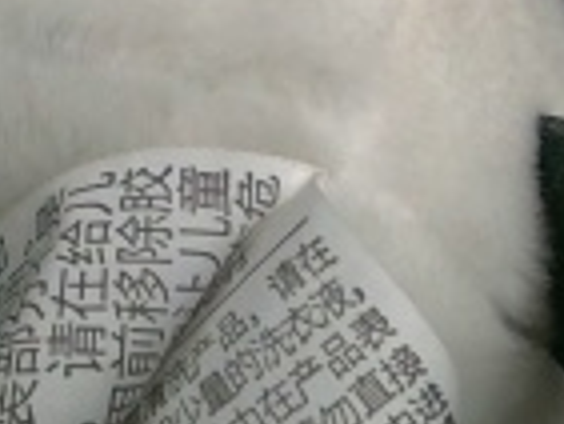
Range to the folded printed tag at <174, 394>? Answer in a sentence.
The distance from the camera to the folded printed tag at <174, 394> is 72mm.
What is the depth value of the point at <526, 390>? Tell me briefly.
Measured from the camera, the point at <526, 390> is 90mm away.
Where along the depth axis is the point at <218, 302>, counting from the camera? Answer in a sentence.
The camera's distance to the point at <218, 302> comes out to 74mm.
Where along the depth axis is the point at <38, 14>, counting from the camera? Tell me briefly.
The camera is separated from the point at <38, 14> by 78mm.
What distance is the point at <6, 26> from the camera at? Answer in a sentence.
The estimated depth of the point at <6, 26> from the camera is 78mm.
